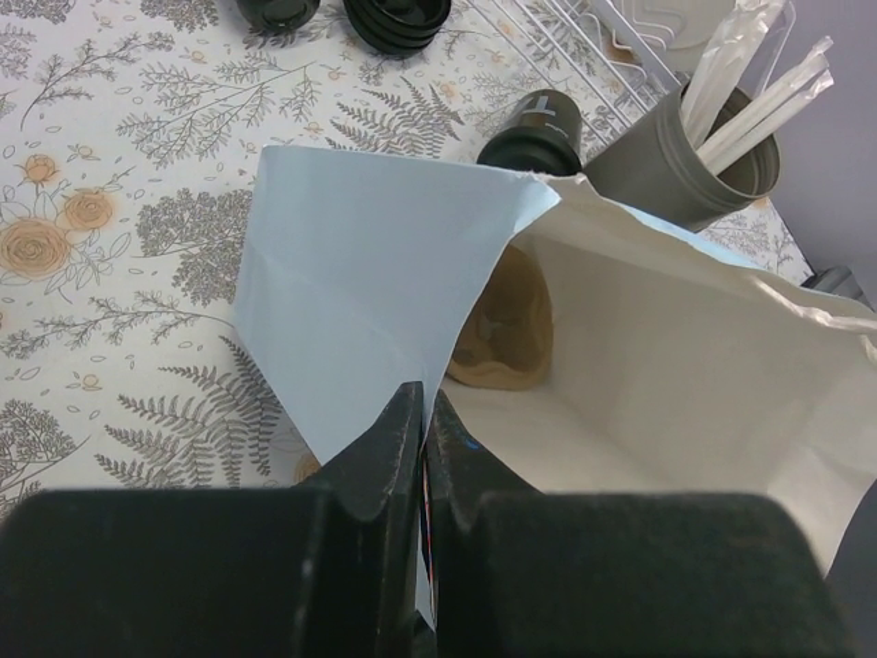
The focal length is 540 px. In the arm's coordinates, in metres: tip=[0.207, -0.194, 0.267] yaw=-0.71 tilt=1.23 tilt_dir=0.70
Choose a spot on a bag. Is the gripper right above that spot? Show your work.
Bag: at (705, 376)
Going straight down, the gripper lands at: (276, 465)
Gap right in the picture ≈ 0.172 m
Gap up in the picture ≈ 0.036 m
Picture right, in the arm's axes = (cos(yaw), sin(yaw)) = (cos(-0.71), sin(-0.71)) = (0.758, -0.652)
Picture up, in the arm's axes = (-sin(yaw), cos(yaw)) = (0.652, 0.758)
Move = gap right * picture right + gap up * picture up = 0.172 * (0.758, -0.652) + 0.036 * (0.652, 0.758) = (0.154, -0.085) m
New position = tip + move = (0.207, -0.194) + (0.154, -0.085) = (0.361, -0.279) m
Length of the move = sqrt(0.154^2 + (-0.085)^2) = 0.176 m
Lined up (within 0.02 m)? 0.176 >= 0.02, so no
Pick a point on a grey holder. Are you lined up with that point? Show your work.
Grey holder: at (650, 170)
Going straight down, the gripper lands at: (276, 465)
Gap right in the picture ≈ 0.236 m
Gap up in the picture ≈ 0.218 m
Picture right, in the arm's axes = (cos(yaw), sin(yaw)) = (cos(-0.71), sin(-0.71)) = (0.758, -0.652)
Picture up, in the arm's axes = (-sin(yaw), cos(yaw)) = (0.652, 0.758)
Move = gap right * picture right + gap up * picture up = 0.236 * (0.758, -0.652) + 0.218 * (0.652, 0.758) = (0.321, 0.011) m
New position = tip + move = (0.207, -0.194) + (0.321, 0.011) = (0.528, -0.183) m
Length of the move = sqrt(0.321^2 + 0.011^2) = 0.321 m
Lined up (within 0.02 m)? 0.321 >= 0.02, so no
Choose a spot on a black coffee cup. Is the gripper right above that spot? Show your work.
Black coffee cup: at (540, 137)
Going straight down, the gripper lands at: (276, 465)
Gap right in the picture ≈ 0.160 m
Gap up in the picture ≈ 0.247 m
Picture right, in the arm's axes = (cos(yaw), sin(yaw)) = (cos(-0.71), sin(-0.71)) = (0.758, -0.652)
Picture up, in the arm's axes = (-sin(yaw), cos(yaw)) = (0.652, 0.758)
Move = gap right * picture right + gap up * picture up = 0.160 * (0.758, -0.652) + 0.247 * (0.652, 0.758) = (0.282, 0.083) m
New position = tip + move = (0.207, -0.194) + (0.282, 0.083) = (0.489, -0.111) m
Length of the move = sqrt(0.282^2 + 0.083^2) = 0.294 m
Lined up (within 0.02 m)? 0.294 >= 0.02, so no
